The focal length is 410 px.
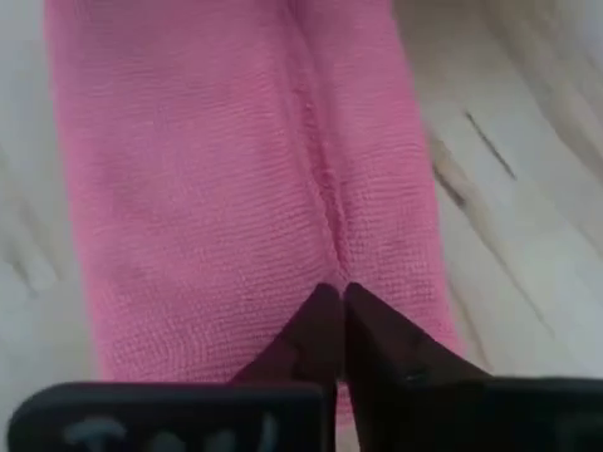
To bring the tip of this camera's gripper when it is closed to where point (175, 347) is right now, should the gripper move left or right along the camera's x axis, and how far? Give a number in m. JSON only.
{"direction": "left", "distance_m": 0.045}

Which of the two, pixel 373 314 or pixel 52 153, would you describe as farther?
pixel 52 153

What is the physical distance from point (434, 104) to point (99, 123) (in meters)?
0.111

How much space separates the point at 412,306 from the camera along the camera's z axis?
0.382 ft

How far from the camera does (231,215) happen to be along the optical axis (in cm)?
12.3

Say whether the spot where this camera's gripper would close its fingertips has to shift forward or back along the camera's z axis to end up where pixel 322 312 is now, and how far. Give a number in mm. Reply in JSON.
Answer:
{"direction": "back", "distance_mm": 24}

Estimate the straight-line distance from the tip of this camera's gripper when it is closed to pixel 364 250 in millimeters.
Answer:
19

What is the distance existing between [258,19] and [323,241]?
76 mm

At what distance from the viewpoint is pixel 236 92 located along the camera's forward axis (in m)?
0.129

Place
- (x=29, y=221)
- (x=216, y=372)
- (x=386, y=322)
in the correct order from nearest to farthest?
(x=386, y=322) → (x=216, y=372) → (x=29, y=221)

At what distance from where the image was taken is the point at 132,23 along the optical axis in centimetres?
13.1

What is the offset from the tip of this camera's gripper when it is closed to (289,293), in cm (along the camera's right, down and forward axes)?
(-1.3, 0.0, 0.9)

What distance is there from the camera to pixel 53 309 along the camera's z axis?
5.08 inches

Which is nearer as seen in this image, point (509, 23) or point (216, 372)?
point (216, 372)

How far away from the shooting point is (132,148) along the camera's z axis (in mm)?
128

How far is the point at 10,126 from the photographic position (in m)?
0.140

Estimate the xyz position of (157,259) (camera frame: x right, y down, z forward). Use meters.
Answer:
(-0.043, 0.010, 0.120)

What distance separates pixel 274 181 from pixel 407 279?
1.93 inches

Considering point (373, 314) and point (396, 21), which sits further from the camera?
point (396, 21)

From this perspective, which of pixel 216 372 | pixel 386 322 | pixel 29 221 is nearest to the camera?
pixel 386 322

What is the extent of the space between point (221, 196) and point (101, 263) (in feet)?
0.134

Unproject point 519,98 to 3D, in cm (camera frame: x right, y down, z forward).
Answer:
(7.6, -4.4, 14.2)

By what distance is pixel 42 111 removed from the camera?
0.462 ft

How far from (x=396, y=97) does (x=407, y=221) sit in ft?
0.133

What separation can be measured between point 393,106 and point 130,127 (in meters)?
0.084

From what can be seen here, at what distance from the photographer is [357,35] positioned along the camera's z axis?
135 mm

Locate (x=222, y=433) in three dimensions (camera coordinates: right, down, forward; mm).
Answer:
(-7, 19, 36)
